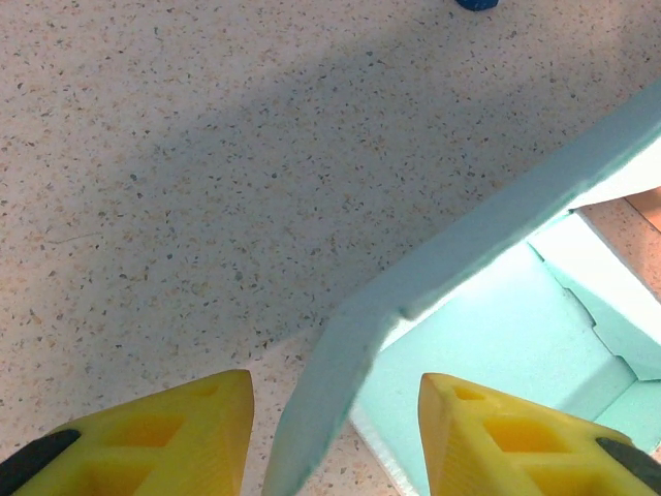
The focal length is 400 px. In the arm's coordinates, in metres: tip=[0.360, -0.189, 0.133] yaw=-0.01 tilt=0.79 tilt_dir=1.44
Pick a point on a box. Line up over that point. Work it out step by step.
Box: pixel (517, 304)
Spot straight below the gripper: (309, 386)
Gap right in the picture ≈ 0.120 m
Gap up in the picture ≈ 0.044 m
Picture right, in the arm's axes = (cos(yaw), sin(yaw)) = (cos(-0.01), sin(-0.01)) = (1.000, -0.010)
Picture up, in the arm's axes = (-sin(yaw), cos(yaw)) = (0.010, 1.000)
Move = gap right · picture right + gap up · picture up = 0.120 · (1.000, -0.010) + 0.044 · (0.010, 1.000) = (0.120, 0.043) m
New position = tip + move = (0.360, -0.189) + (0.120, 0.043) = (0.480, -0.146) m
Length of the move = √(0.120² + 0.043²) = 0.127 m
Lined up before moving (within 0.02 m)? 0.127 ≥ 0.02, so no
